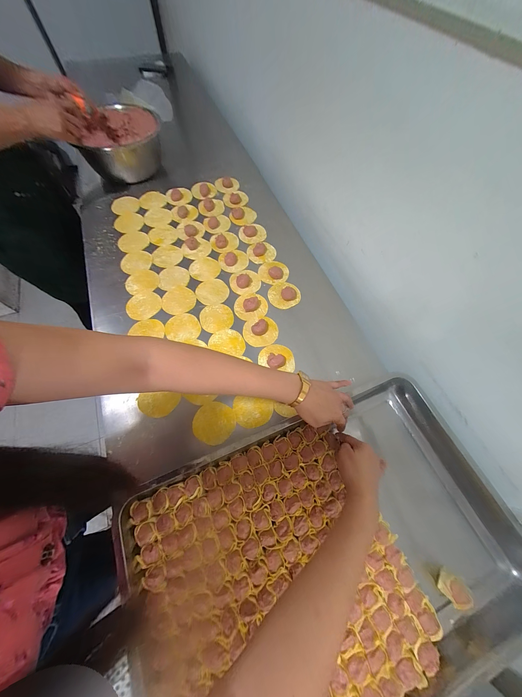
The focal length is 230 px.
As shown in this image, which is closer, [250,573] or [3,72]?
[250,573]

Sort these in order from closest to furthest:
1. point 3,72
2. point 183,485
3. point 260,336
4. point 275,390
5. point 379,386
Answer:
point 275,390 < point 183,485 < point 379,386 < point 260,336 < point 3,72

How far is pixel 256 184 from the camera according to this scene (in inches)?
28.93

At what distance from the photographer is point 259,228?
2.231 ft

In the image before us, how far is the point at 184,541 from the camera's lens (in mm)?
358

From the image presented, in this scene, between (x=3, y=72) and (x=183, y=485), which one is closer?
(x=183, y=485)

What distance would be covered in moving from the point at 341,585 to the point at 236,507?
0.190 meters

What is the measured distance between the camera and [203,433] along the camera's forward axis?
0.449 m

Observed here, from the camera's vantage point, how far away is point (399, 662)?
30.7 centimetres

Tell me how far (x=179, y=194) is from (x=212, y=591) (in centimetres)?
96.3

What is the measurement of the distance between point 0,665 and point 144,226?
0.802 m

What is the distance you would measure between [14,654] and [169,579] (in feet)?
0.734

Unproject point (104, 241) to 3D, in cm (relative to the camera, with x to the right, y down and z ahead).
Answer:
(-45.3, -30.8, 65.6)

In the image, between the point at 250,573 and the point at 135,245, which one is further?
the point at 135,245

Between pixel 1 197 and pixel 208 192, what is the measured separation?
1.870 feet

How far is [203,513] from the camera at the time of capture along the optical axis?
375 millimetres

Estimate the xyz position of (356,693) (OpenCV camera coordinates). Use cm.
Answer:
(12.4, 44.6, 29.5)

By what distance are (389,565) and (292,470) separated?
0.193m

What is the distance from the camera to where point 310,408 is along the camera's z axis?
0.361m

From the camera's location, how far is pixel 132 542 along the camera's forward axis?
356 mm

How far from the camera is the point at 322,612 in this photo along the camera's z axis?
216mm

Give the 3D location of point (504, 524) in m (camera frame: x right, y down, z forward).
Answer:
(0.418, 0.301, 0.390)

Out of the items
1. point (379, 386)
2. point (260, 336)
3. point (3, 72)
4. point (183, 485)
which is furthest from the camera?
point (3, 72)
